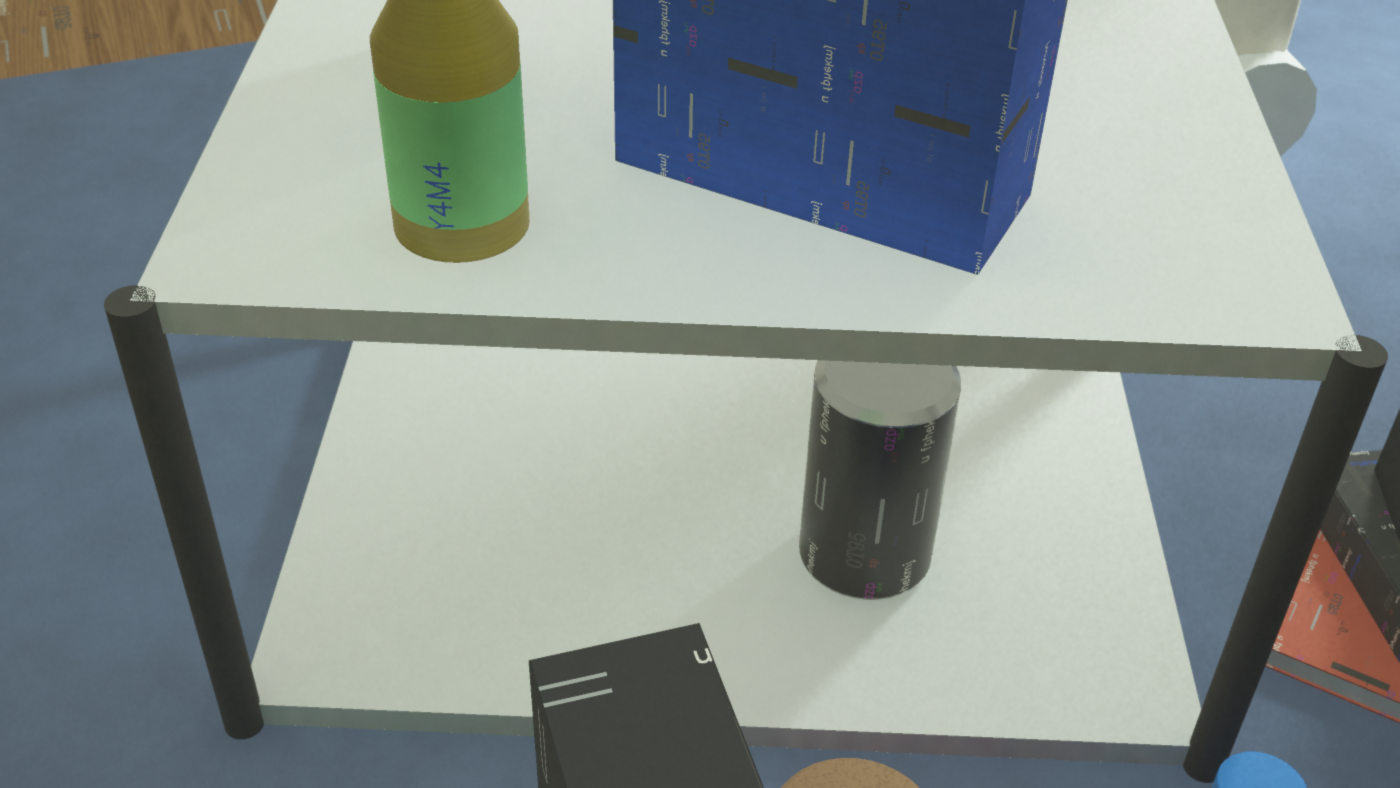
### Quick one: depth of the point at <1394, 663> (inches)?
29.9

### How far does the can @ <876, 474> lie from the point of view of this shot (inches)?
28.3

### I want to know how far the point at <1058, 32> is from the camera. (Unit: inches)
22.9

### Checking: how far is the point at <809, 468> from my camera right now (inches)?
29.7

